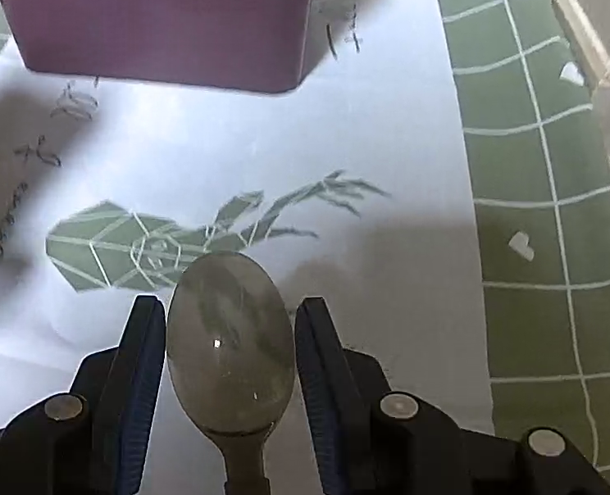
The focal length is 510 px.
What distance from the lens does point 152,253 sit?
223 millimetres

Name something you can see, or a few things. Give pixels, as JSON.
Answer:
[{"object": "grey metal spoon", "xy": [233, 346]}]

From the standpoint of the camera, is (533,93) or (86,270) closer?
(86,270)

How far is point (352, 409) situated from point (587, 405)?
170 mm

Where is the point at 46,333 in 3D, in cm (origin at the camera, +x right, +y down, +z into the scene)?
(-11.1, 4.1, 19.7)

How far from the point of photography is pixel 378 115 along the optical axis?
0.909ft

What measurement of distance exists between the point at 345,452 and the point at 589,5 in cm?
31.1

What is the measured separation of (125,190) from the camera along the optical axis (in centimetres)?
23.9

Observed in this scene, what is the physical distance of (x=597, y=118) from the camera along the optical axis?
0.240m

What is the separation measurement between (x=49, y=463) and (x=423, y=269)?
19.3 cm

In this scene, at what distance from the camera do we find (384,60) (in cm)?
30.1

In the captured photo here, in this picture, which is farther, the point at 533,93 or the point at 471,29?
the point at 471,29

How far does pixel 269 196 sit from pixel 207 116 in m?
0.063

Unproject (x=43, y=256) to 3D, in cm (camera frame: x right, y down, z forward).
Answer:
(-12.3, 0.7, 21.6)

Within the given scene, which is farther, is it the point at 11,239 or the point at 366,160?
the point at 366,160

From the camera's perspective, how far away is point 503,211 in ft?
0.821

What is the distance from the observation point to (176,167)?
249 millimetres

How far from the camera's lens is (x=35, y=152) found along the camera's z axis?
0.807 feet
